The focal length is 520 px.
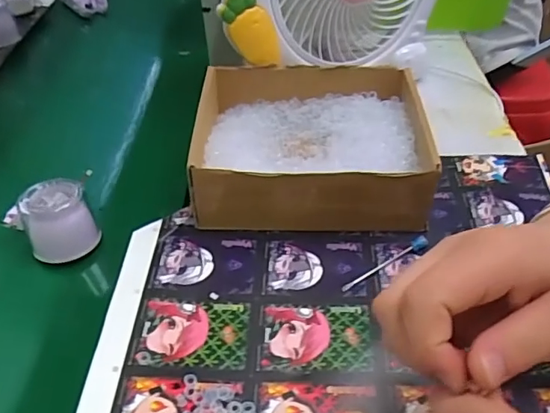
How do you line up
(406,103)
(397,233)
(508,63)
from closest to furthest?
(397,233), (406,103), (508,63)

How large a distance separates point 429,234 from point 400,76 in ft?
0.579

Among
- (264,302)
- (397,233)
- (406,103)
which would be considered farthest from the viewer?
(406,103)

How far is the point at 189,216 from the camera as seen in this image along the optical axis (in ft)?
1.561

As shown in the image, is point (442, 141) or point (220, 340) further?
point (442, 141)

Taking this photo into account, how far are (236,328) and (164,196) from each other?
54.7 cm

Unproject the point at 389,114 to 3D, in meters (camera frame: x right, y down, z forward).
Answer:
(0.115, -0.093, 0.522)

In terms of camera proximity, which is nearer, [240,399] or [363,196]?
[240,399]

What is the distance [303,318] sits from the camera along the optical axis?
1.319 feet

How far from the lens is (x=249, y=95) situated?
55.5cm

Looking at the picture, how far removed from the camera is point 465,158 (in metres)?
0.533

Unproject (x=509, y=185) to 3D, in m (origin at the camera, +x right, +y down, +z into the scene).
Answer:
(0.225, -0.020, 0.499)

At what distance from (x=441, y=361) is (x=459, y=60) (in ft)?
1.811

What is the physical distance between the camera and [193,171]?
1.385 feet

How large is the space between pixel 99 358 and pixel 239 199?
0.164m

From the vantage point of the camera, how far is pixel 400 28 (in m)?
0.602

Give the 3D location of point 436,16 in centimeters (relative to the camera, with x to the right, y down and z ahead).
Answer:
(21.9, -25.7, 70.7)

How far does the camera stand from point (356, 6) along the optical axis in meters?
0.554

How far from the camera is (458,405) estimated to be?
8.07 inches

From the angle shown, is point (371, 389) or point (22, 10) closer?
point (371, 389)

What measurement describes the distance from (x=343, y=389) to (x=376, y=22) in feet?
1.349

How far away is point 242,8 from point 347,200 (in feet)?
0.731

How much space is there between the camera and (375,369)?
1.201ft
